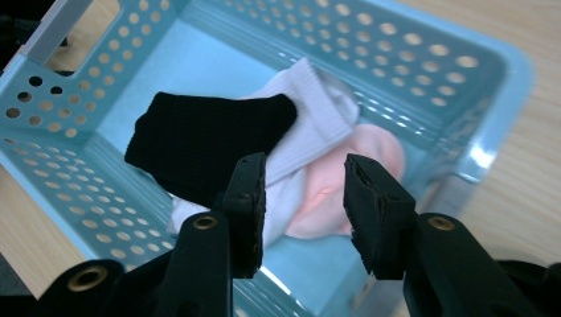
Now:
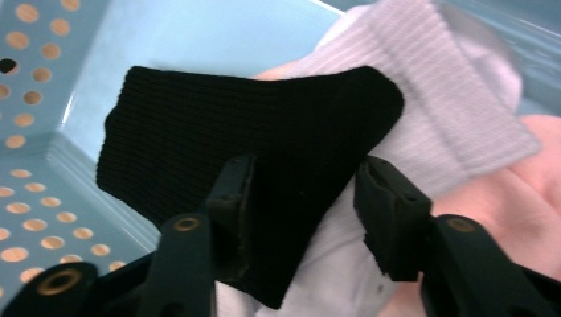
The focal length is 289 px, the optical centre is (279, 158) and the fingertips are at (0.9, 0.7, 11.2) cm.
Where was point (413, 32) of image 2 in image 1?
[304, 80]
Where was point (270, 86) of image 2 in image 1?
[236, 102]
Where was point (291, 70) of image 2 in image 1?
[249, 96]
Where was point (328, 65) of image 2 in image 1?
[267, 94]
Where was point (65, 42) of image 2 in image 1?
[118, 76]
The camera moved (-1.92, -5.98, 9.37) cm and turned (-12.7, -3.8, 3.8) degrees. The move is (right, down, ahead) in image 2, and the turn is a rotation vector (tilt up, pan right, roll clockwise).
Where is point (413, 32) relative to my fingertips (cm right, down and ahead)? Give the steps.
Same point in image 1: (304, 80)
Lens distortion: small
With the camera's turn undone = (304, 80) rotated by (12.7, 3.8, -3.8) degrees = (319, 2)
Disparity in x = 319 - 413 = -94 px
Pixels from centre = 319 - 279 = 40 px
Depth = (focal length * move right - pixels from centre * move ahead) / disparity = (289 * (-1.92) - 40 * 9.37) / (-94) = (-554.88 - 374.8) / (-94) = -929.68 / (-94) = 9.9 cm
Right of the camera = (x - centre x) * depth / focal length = (413 - 279) * 9.9 / 289 = 4.6 cm
Down from the camera = (y - centre y) * depth / focal length = (32 - 158) * 9.9 / 289 = -4.3 cm
Offset = (right, down, depth) - fingertips = (4.6, -4.3, 9.9) - (0.9, 0.7, 11.2) = (3.7, -5.0, -1.3) cm
If I closed now, would that point be between the fingertips? no
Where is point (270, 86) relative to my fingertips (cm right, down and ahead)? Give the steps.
Same point in image 1: (236, 102)
Lens distortion: small
With the camera's turn undone = (236, 102) rotated by (12.7, 3.8, -3.8) degrees = (247, 35)
Disparity in y = 35 - 86 = -51 px
Pixels from centre = 35 - 158 = -123 px
Depth = (focal length * move down - pixels from centre * move ahead) / disparity = (289 * (-5.98) - (-123) * 9.37) / (-51) = (-1728.22 - (-1152.51)) / (-51) = -575.71 / (-51) = 11.3 cm
Right of the camera = (x - centre x) * depth / focal length = (270 - 279) * 11.3 / 289 = -0.4 cm
Down from the camera = (y - centre y) * depth / focal length = (86 - 158) * 11.3 / 289 = -2.8 cm
Offset = (right, down, depth) - fingertips = (-0.4, -2.8, 11.3) - (0.9, 0.7, 11.2) = (-1.3, -3.5, 0.1) cm
If I closed now, would that point be between the fingertips? no
